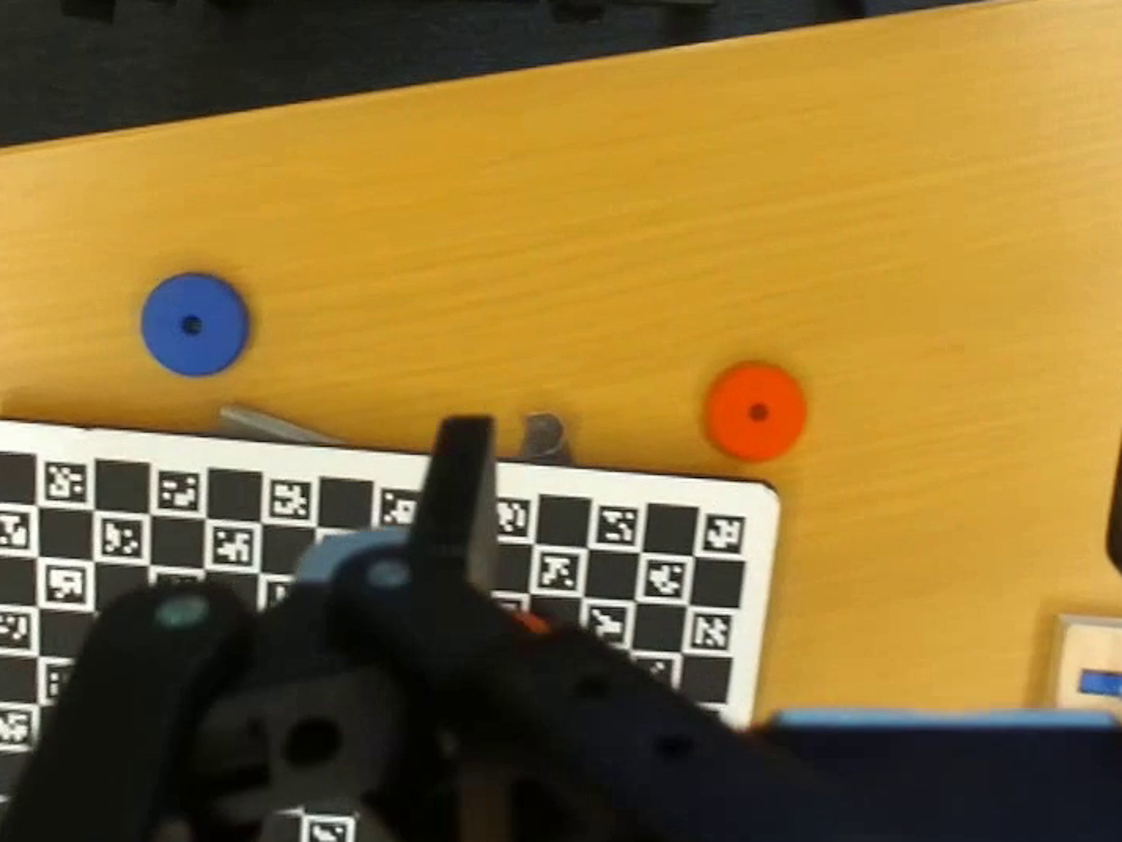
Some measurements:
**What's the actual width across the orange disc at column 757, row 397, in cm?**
3.7 cm.

